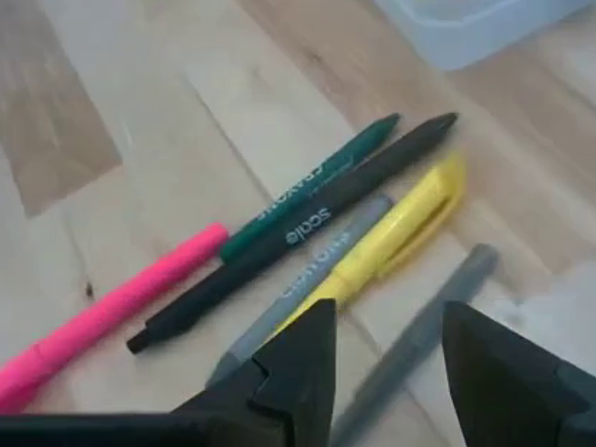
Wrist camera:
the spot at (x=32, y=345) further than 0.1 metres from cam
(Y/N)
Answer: Y
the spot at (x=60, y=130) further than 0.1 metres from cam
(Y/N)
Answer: Y
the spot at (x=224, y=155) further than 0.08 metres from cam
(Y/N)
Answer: Y
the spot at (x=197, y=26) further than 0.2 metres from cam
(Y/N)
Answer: Y
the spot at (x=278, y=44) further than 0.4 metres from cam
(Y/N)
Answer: N
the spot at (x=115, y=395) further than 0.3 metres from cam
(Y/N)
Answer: N
